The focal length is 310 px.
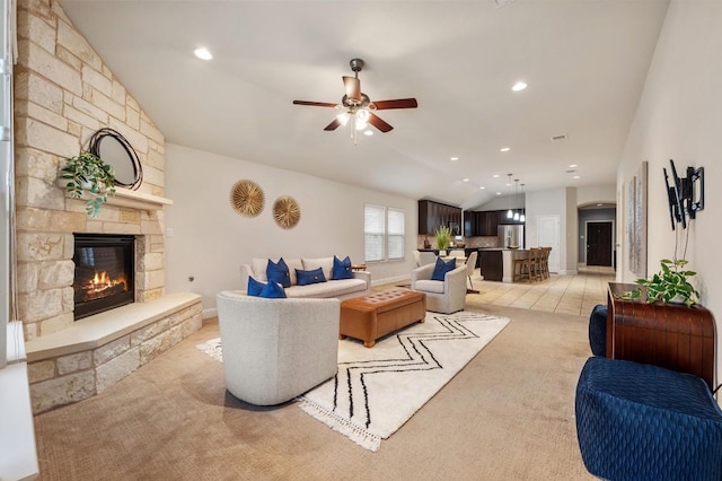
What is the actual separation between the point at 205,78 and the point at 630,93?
15.8 ft

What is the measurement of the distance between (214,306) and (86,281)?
190cm

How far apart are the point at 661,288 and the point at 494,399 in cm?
127

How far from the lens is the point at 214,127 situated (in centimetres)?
420

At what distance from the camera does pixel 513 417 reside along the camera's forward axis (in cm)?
207

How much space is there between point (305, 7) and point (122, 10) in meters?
1.52

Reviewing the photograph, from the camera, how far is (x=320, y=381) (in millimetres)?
2471

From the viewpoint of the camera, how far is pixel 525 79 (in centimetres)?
334

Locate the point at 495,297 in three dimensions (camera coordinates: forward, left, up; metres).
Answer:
(6.25, -2.70, -1.14)

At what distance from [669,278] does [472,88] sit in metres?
2.71

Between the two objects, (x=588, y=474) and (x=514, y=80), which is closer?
(x=588, y=474)

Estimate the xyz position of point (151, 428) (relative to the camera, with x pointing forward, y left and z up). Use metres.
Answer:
(1.96, 1.31, -1.18)

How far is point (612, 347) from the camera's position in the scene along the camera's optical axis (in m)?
1.80

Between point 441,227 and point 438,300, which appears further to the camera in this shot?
point 441,227

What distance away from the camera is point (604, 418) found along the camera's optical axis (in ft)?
4.07

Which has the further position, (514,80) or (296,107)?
(296,107)

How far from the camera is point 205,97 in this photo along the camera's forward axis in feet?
12.1

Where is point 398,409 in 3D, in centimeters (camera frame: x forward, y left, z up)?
(214, -26, -116)

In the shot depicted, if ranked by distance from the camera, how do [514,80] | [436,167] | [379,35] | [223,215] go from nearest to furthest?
[379,35] < [514,80] < [223,215] < [436,167]

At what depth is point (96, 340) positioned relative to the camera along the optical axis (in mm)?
2373

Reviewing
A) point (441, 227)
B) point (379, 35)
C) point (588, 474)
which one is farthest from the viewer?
point (441, 227)

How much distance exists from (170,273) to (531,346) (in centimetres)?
463

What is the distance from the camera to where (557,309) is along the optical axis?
5.14 metres
